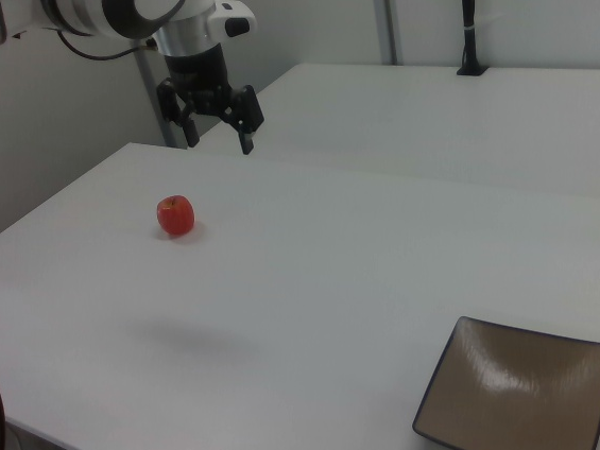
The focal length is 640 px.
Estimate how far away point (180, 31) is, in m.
0.790
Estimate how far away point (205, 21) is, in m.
0.799
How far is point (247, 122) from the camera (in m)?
0.885
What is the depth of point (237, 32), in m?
0.832
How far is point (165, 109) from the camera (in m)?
0.927
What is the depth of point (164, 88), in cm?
90.4
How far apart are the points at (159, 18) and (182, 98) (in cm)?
19.6
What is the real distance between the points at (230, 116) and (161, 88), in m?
0.107
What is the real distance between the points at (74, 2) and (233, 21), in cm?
19.6
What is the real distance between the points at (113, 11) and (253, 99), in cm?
24.2
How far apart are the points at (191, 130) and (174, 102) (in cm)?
4.7
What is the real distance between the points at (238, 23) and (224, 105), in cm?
11.6
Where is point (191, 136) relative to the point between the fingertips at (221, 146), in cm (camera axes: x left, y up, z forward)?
4.4, 1.6, 0.2
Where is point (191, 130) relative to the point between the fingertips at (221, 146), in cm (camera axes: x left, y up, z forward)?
4.4, 2.5, 0.0
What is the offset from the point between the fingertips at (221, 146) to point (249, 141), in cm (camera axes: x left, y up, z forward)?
-4.6, 0.4, -3.7
